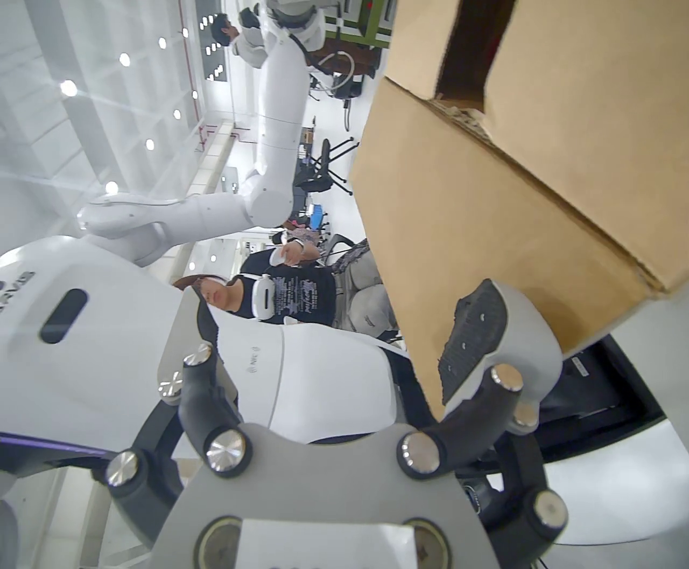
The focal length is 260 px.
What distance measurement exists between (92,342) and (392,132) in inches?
14.97

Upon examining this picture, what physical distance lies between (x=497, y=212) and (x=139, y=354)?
37.7cm

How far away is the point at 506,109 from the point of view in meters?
0.106

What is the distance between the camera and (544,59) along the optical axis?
85 millimetres

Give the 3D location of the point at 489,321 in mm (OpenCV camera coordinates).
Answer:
(51, 14, 82)

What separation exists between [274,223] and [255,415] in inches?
14.84

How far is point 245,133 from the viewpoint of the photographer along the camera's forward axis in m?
5.862

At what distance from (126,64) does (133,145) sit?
1345mm

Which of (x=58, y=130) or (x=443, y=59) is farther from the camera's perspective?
(x=58, y=130)

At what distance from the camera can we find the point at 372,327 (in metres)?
0.988

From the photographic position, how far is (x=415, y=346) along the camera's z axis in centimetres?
16.4

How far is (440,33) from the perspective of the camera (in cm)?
15.6

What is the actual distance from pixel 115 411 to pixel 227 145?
671.3cm

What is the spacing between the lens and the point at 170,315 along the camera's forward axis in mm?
351

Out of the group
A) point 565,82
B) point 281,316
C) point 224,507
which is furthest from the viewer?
point 281,316

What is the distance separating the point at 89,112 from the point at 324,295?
17.503 feet

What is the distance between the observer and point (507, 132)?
4.21 inches

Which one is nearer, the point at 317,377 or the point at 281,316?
the point at 317,377

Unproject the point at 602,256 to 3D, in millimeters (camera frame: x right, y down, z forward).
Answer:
(86, -7, 75)

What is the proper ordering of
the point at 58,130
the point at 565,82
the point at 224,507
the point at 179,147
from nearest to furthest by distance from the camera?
1. the point at 224,507
2. the point at 565,82
3. the point at 58,130
4. the point at 179,147

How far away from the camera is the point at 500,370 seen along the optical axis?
2.82 inches

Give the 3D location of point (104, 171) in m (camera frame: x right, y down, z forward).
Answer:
(-3.950, -1.849, 4.224)

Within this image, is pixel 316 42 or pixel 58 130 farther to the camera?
pixel 58 130
